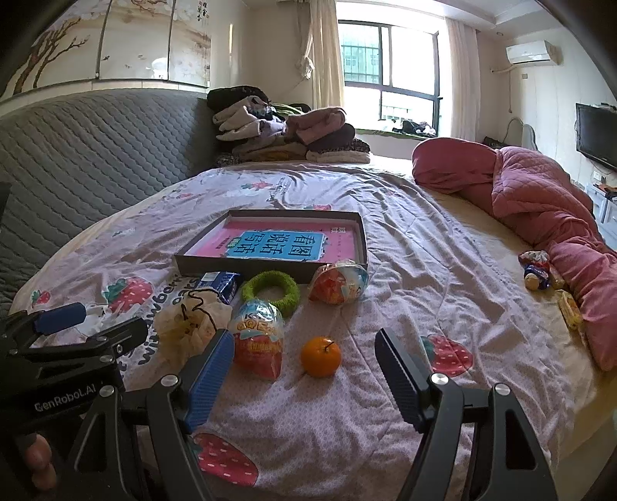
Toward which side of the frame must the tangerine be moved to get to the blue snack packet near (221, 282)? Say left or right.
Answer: Left
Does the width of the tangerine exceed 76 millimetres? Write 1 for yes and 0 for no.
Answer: 0
